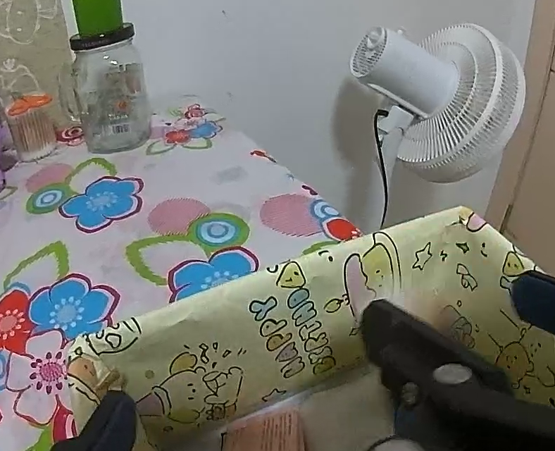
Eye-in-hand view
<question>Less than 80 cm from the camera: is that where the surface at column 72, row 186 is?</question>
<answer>Yes</answer>
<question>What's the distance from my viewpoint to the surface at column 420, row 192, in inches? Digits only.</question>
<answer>43.1</answer>
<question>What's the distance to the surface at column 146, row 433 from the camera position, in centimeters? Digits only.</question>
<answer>17.3</answer>
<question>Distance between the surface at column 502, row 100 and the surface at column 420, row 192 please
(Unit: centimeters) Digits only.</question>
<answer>54.5</answer>
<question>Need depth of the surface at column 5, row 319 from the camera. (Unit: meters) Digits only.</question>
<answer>0.272</answer>
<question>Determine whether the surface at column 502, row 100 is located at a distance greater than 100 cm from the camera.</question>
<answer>No</answer>
